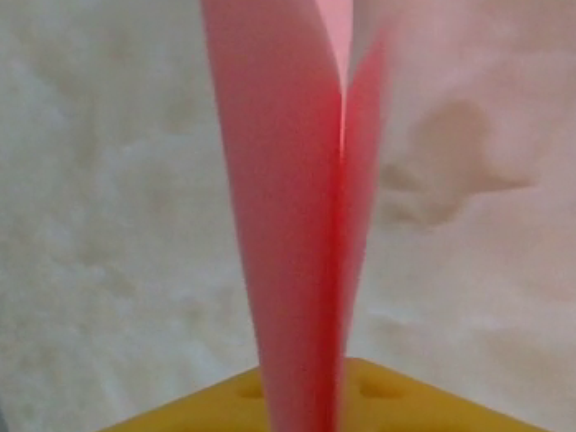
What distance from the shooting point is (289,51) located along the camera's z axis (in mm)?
158

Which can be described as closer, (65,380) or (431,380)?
(431,380)

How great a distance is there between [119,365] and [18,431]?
0.806ft

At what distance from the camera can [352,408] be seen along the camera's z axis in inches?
3.03

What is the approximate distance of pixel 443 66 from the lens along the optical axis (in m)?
0.152

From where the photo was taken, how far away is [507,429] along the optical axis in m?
0.071

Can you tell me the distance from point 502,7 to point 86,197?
0.784 feet

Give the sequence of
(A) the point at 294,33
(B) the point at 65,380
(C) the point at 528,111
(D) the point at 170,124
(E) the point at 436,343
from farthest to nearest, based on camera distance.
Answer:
1. (B) the point at 65,380
2. (D) the point at 170,124
3. (E) the point at 436,343
4. (A) the point at 294,33
5. (C) the point at 528,111

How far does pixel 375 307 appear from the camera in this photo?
7.70 inches

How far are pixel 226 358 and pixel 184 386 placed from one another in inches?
1.85

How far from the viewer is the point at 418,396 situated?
8.0cm

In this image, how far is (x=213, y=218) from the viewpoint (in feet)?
0.802

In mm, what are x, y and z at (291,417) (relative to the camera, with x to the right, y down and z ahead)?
(0, 22, 75)

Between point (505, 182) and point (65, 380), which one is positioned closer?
point (505, 182)

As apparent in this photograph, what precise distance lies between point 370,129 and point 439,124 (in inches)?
0.75

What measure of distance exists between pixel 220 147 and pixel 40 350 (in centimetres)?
27.7

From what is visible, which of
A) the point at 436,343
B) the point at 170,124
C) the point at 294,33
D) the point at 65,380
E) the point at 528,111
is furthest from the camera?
the point at 65,380

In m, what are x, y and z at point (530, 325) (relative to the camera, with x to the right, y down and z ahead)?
(0.059, 0.026, 0.157)

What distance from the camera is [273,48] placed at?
15.8 centimetres

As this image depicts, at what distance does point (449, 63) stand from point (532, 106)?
23 millimetres

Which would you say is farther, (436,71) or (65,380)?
(65,380)

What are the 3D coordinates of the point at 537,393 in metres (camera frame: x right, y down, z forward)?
(0.062, 0.044, 0.162)

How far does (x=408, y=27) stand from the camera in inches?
6.12
